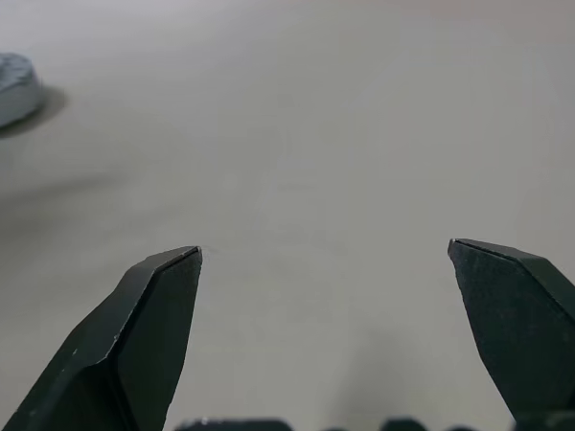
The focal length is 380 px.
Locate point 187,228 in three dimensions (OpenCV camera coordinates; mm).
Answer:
(-57, 7, 215)

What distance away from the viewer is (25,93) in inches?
12.60

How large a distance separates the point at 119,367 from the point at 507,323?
7.5 centimetres

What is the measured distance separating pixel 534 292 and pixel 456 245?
3.0 centimetres

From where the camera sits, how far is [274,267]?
0.195 metres

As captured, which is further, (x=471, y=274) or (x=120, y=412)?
(x=471, y=274)

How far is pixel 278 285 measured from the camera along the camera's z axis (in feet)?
0.609

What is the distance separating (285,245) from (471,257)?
0.404 ft

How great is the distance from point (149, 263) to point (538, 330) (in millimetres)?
78

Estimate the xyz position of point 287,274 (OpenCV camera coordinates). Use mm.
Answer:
(0, 30, 192)

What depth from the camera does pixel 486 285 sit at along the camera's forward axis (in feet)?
0.285

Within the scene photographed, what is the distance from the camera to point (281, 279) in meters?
0.189

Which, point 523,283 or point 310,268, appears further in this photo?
point 310,268

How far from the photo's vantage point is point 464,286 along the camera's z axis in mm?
96

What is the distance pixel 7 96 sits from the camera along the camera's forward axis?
30.8cm

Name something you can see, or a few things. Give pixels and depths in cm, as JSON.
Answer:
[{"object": "grey round lid", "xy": [4, 89], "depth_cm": 30.5}]

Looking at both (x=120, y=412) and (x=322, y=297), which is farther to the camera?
(x=322, y=297)

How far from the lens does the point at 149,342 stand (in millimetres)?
68
